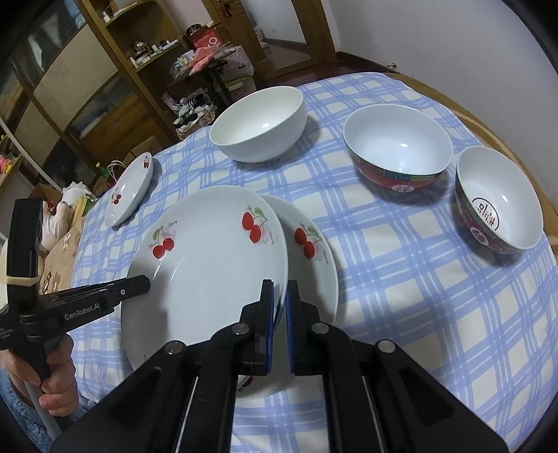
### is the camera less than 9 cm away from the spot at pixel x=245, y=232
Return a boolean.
false

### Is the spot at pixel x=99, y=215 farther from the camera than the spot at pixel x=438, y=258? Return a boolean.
true

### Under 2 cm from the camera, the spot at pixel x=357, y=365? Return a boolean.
false

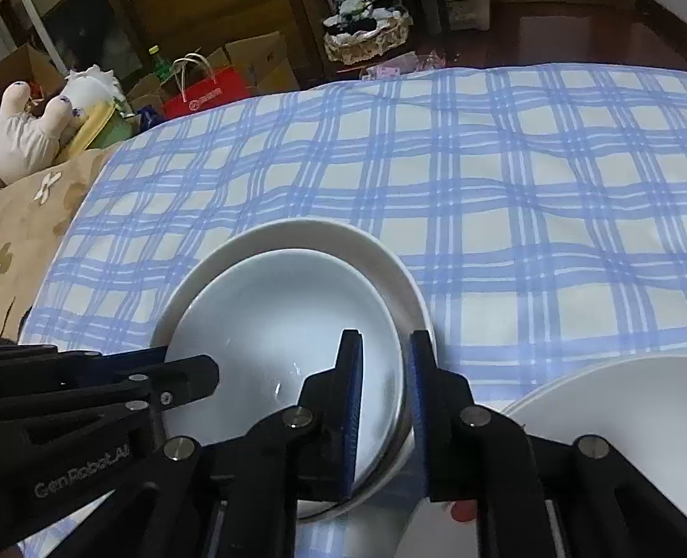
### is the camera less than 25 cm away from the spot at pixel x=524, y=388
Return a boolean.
true

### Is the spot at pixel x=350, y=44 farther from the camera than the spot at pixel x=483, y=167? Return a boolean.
true

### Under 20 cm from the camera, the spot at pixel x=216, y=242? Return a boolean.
false

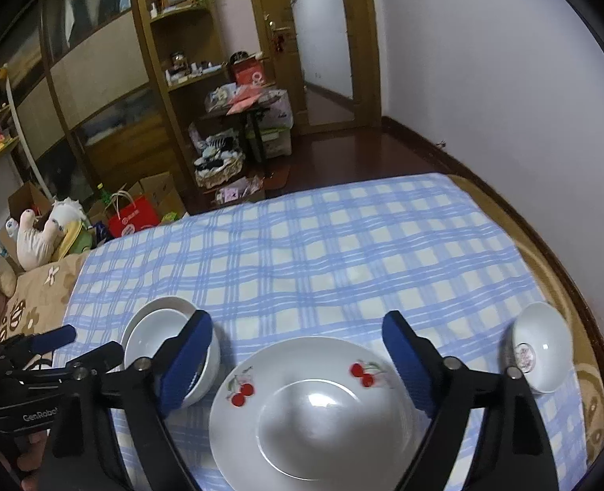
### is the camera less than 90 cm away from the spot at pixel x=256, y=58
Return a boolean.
false

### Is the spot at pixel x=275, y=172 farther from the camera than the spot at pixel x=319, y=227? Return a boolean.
true

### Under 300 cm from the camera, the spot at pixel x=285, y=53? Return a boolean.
true

